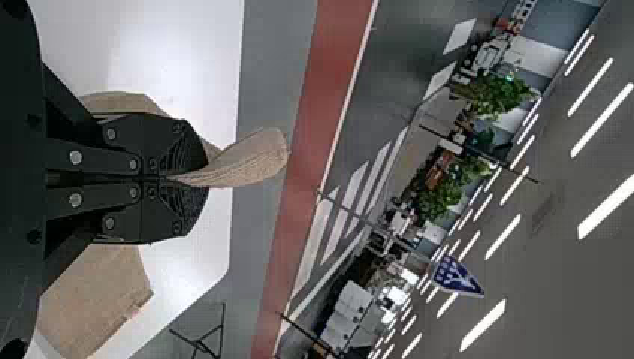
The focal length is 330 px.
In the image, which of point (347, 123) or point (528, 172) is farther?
point (528, 172)

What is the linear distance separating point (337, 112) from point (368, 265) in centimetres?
708.5

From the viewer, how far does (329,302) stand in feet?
29.700

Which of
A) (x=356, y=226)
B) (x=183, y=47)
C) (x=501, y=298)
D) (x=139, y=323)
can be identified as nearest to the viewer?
(x=183, y=47)

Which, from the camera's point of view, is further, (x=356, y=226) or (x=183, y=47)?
(x=356, y=226)

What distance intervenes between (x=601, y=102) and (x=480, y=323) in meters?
4.271

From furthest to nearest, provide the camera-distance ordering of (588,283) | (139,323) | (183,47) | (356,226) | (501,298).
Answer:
(356,226) → (501,298) → (588,283) → (139,323) → (183,47)

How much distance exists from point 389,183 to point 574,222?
13.650ft

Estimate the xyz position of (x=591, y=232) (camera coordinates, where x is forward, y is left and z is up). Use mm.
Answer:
(3352, -2868, -570)

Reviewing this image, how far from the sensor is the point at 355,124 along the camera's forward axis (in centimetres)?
394.8

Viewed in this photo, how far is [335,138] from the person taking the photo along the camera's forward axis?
3646 millimetres

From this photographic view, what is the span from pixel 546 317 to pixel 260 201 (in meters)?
3.129

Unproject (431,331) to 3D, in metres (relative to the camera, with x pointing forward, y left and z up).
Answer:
(7.755, -2.752, -3.694)

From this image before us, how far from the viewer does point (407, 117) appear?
6.092 metres

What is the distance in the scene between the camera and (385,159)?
20.364ft

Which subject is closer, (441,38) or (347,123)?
(347,123)

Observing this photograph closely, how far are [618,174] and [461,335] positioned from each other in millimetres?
3516

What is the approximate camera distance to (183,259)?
75.6 cm

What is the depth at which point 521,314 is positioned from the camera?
3.869m

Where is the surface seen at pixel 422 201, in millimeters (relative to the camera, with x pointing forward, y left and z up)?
(10525, -3421, -750)

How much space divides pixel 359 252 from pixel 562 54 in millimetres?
10189

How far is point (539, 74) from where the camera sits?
38.934ft

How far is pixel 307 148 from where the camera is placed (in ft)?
10.530
